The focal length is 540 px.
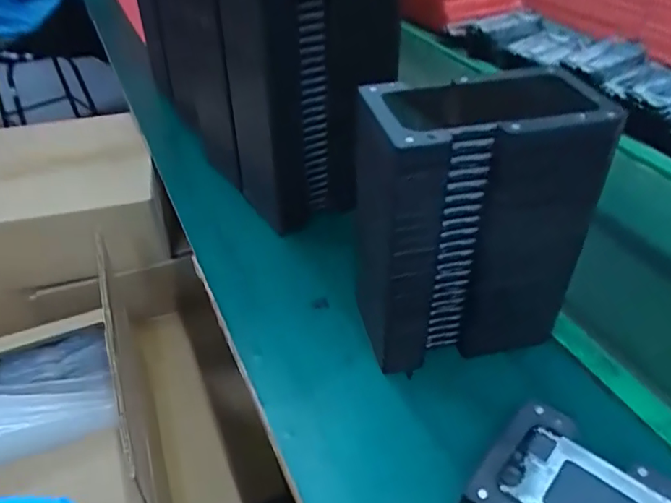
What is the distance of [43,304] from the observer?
0.913 metres

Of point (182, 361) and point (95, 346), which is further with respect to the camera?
point (182, 361)

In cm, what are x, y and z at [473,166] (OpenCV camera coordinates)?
(10.8, -6.7, 42.2)

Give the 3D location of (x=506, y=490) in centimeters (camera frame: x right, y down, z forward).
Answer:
(12.6, 17.7, 39.7)

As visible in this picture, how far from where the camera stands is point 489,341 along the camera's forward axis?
0.541 metres

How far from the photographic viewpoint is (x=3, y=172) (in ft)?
3.062

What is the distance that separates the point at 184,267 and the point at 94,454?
365mm

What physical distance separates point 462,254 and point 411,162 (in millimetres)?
131

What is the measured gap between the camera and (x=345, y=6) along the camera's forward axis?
1.846 ft

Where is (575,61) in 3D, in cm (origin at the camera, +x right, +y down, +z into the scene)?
(44.7, -35.5, 100.0)

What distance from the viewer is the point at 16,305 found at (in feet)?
2.980

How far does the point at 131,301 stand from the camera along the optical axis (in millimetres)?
976

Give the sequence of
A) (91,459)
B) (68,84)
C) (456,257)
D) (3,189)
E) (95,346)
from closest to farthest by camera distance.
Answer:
1. (456,257)
2. (91,459)
3. (95,346)
4. (3,189)
5. (68,84)

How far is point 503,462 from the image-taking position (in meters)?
0.414

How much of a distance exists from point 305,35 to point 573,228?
0.349m

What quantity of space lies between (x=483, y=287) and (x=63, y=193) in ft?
2.497

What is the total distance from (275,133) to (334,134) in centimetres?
18.4

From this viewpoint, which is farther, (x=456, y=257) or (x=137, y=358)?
(x=137, y=358)

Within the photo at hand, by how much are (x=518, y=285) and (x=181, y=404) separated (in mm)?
714

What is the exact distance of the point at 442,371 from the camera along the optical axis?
1.742 ft

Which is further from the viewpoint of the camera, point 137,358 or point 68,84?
point 68,84

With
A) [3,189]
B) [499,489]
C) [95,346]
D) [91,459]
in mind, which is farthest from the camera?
[3,189]

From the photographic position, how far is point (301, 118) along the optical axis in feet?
2.221
